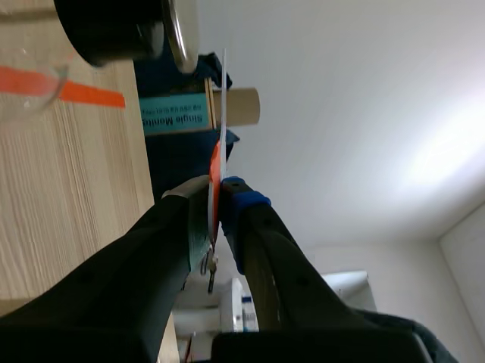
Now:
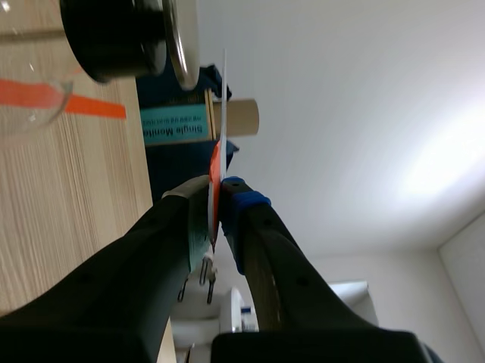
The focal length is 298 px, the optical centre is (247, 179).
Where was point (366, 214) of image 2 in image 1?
[366, 204]
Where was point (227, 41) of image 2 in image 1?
[227, 29]
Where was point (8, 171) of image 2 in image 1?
[5, 160]
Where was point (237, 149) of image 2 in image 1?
[238, 139]
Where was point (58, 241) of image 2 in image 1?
[58, 231]
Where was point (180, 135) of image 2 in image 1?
[180, 125]
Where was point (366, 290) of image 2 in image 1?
[365, 280]
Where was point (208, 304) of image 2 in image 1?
[209, 293]
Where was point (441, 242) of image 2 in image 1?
[441, 232]
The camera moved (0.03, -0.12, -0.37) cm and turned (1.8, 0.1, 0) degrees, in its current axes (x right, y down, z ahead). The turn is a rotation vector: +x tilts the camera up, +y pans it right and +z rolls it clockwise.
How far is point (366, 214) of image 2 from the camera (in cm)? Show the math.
In image 1: (366, 204)
Lens distortion: small
Without the rotation = (366, 204) rotated by (-1.8, -0.1, 0) degrees = (366, 213)
Parallax in y = 213 - 214 = -1 px, too small to triangulate
Estimated depth ≈ 193.0 cm
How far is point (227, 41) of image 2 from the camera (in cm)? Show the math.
In image 1: (227, 29)
Lens distortion: small
Without the rotation = (227, 29) rotated by (-1.8, -0.1, 0) degrees = (227, 41)
Parallax in x = 227 - 227 = 0 px, too small to triangulate
Estimated depth ≈ 99.3 cm
